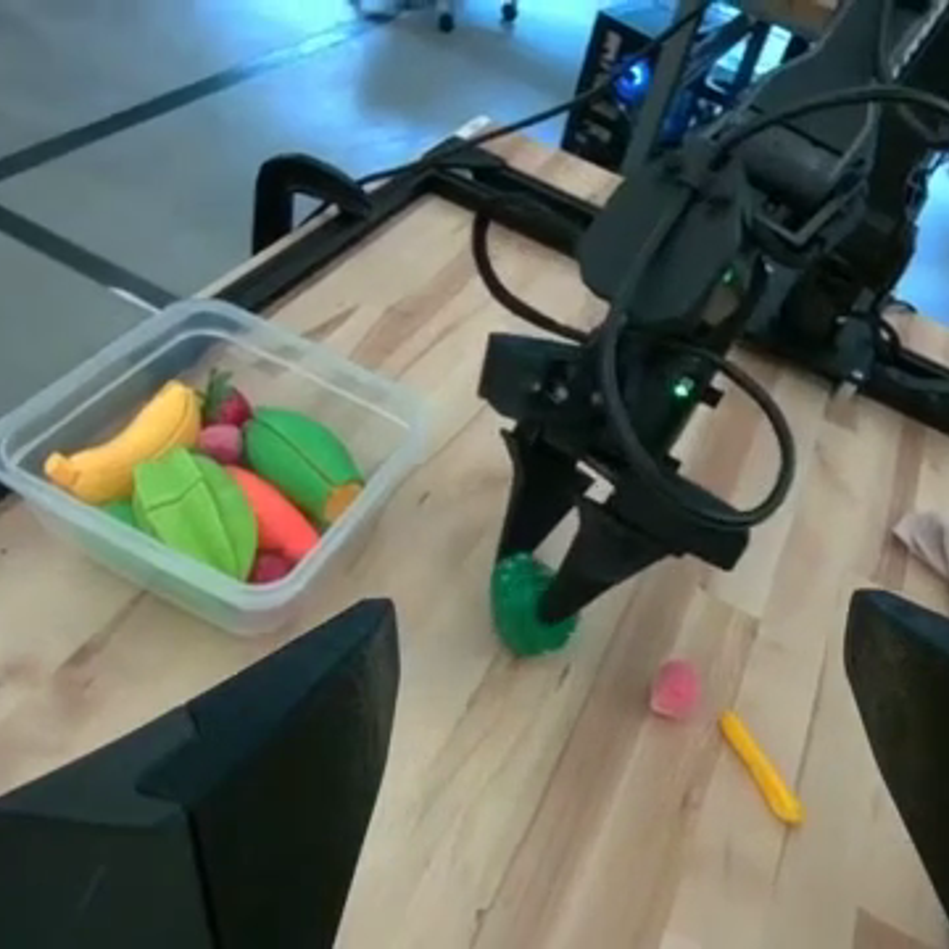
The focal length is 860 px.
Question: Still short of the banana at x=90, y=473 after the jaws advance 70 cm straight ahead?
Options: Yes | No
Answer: No

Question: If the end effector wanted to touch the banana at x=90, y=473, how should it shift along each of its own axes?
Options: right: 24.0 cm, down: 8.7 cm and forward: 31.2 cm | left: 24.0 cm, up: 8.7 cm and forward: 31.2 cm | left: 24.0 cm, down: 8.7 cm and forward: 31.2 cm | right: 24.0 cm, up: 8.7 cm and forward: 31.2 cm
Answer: left: 24.0 cm, down: 8.7 cm and forward: 31.2 cm

